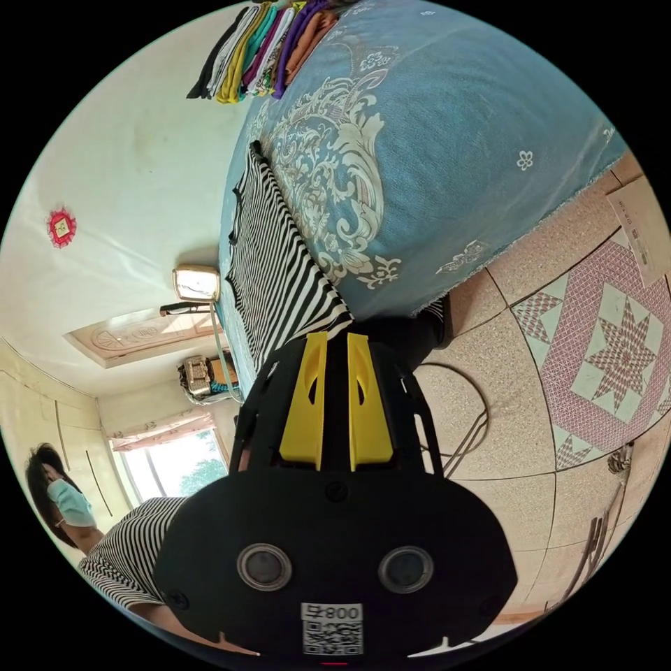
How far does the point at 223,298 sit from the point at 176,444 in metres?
2.845

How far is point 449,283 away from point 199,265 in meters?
1.340

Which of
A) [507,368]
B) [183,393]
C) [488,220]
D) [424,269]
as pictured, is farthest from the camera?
[183,393]

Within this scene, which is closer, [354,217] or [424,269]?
[354,217]

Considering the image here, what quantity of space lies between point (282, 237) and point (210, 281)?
1.173m

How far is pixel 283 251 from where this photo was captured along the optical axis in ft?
0.887

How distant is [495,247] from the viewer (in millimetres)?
210

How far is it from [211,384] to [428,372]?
2.549 m

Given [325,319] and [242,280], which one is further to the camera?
[242,280]

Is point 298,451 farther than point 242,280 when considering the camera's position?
No

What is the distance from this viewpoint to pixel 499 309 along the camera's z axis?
1.359ft

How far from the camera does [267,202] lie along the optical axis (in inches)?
12.13

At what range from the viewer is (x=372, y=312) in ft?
0.928

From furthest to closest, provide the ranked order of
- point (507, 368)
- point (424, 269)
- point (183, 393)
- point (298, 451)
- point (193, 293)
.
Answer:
point (183, 393)
point (193, 293)
point (507, 368)
point (424, 269)
point (298, 451)

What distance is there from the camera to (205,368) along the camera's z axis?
2123mm

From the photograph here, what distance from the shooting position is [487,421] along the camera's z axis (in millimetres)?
483

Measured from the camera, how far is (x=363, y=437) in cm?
6.5

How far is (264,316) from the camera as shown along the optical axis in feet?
1.305

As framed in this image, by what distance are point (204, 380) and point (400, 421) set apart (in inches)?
105.21

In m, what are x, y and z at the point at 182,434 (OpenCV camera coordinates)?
(-2.319, 1.426, 2.206)

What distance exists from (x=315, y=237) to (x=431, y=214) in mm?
123

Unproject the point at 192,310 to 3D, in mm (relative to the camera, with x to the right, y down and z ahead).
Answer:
(-1220, -248, 1400)

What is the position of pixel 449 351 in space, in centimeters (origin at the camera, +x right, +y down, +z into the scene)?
(36.5, 3.9, 56.4)
